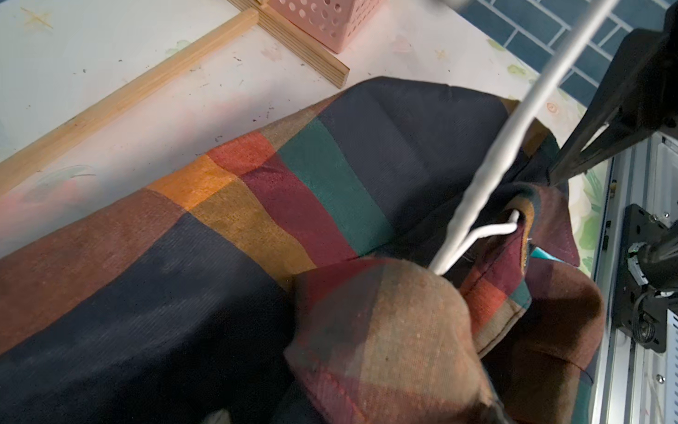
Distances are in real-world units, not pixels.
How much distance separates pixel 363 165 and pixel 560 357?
0.189m

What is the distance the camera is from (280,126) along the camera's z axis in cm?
18.1

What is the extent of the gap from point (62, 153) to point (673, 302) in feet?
2.318

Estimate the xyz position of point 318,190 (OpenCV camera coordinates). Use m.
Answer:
(-0.011, -0.011, 0.179)

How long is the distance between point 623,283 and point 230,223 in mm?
479

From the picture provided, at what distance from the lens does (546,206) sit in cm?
16.3

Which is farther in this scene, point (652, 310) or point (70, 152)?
point (652, 310)

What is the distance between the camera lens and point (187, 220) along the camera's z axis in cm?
13.7

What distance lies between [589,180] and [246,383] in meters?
0.527

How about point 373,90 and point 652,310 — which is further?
point 652,310

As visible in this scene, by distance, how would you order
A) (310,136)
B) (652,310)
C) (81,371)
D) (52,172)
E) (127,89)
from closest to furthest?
1. (81,371)
2. (310,136)
3. (52,172)
4. (127,89)
5. (652,310)

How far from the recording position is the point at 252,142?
172 millimetres

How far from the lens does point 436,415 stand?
7.4 cm

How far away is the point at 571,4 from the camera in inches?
19.58

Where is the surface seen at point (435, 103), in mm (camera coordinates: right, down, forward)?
(63, -65, 204)

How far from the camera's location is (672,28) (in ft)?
0.521

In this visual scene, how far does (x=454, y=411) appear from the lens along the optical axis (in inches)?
2.96

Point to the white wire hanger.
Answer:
(495, 156)
